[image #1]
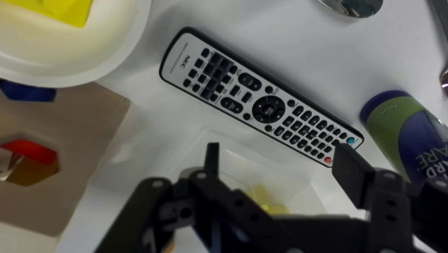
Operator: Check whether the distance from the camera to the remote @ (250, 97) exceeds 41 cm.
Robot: nope
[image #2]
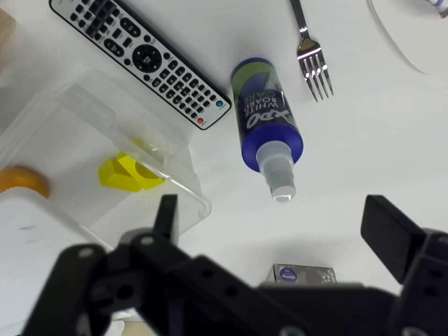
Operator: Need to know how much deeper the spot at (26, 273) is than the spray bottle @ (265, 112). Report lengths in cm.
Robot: 11.6 cm
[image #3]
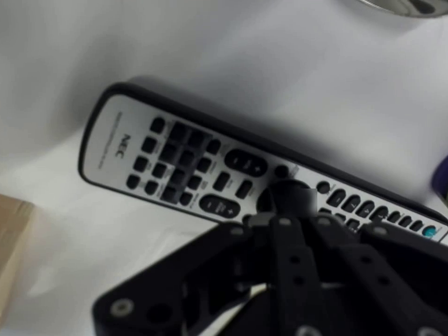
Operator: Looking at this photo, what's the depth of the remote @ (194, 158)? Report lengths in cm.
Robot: 15.6 cm
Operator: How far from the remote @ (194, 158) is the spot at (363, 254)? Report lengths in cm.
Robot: 8.3 cm
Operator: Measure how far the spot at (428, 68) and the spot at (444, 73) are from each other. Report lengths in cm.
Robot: 1.0 cm
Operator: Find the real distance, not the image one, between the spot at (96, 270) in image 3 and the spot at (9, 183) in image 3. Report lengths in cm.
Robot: 8.3 cm
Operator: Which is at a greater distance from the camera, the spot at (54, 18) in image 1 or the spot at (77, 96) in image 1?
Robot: the spot at (77, 96) in image 1
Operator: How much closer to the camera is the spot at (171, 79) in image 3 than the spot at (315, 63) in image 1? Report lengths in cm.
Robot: 8.4 cm
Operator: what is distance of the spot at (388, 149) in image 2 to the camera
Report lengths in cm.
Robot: 47.3 cm
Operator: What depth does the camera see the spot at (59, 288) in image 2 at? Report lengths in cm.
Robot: 8.9 cm
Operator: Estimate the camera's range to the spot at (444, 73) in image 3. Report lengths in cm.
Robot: 16.6 cm
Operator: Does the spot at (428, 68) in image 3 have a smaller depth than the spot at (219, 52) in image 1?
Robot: yep
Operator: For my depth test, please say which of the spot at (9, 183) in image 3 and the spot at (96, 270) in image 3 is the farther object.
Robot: the spot at (96, 270) in image 3
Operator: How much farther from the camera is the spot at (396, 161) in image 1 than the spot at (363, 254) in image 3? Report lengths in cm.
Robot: 11.6 cm
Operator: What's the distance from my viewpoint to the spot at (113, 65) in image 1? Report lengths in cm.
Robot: 16.7 cm
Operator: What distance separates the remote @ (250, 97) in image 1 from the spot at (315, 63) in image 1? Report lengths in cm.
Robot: 6.8 cm
